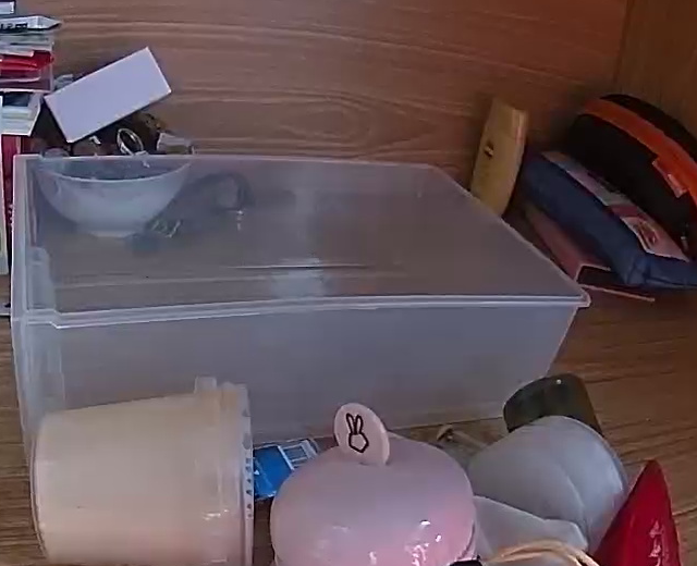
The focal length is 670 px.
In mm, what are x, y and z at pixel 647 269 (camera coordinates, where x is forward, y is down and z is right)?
(450, -16, 218)

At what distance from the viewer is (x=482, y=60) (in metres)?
0.550

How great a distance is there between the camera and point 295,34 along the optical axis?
1.575 feet

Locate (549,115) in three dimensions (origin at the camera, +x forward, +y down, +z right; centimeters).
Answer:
(60.3, -15.8, 19.6)

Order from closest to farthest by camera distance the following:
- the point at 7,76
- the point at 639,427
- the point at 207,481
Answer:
the point at 207,481
the point at 7,76
the point at 639,427

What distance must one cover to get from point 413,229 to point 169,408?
0.904ft

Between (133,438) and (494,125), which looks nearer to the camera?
(133,438)

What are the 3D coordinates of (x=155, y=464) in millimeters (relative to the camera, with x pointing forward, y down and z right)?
(186, 53, -56)

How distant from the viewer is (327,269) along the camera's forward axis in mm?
429

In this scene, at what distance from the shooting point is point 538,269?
33.9 centimetres

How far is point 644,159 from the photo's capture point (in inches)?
19.55

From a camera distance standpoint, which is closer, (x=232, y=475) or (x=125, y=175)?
(x=232, y=475)

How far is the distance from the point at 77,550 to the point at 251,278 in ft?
0.773

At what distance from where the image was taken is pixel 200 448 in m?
0.187

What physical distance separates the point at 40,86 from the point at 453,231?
0.825 feet

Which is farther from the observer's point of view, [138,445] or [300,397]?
[300,397]

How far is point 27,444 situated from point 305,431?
120mm

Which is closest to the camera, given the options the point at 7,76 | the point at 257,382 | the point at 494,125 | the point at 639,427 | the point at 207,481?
the point at 207,481

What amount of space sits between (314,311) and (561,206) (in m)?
0.336

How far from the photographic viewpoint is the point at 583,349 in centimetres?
42.2

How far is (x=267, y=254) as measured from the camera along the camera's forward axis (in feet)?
1.349

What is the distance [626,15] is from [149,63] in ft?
1.496

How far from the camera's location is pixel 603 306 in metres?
0.487
